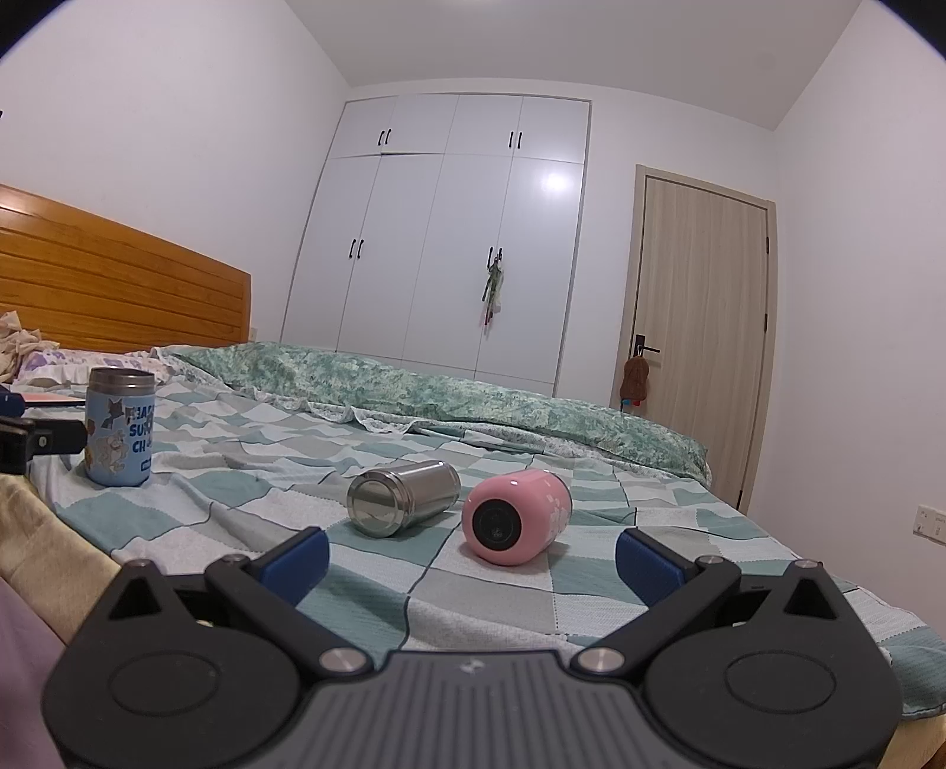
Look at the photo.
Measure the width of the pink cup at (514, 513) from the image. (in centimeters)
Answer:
7.8
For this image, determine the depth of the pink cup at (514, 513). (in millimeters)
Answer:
367
